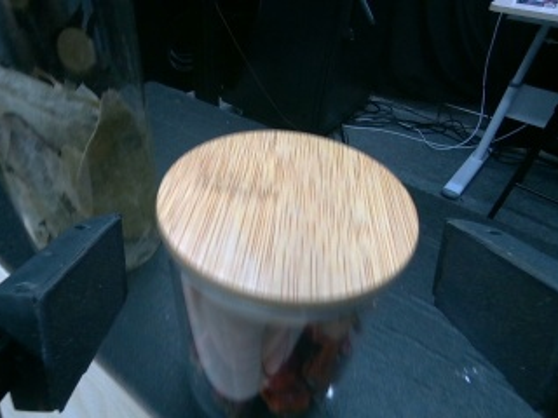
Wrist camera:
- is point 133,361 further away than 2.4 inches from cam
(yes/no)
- yes
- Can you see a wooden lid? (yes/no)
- yes
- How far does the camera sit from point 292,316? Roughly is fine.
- 3 inches
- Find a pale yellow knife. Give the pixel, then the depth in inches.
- There isn't a pale yellow knife in this view.
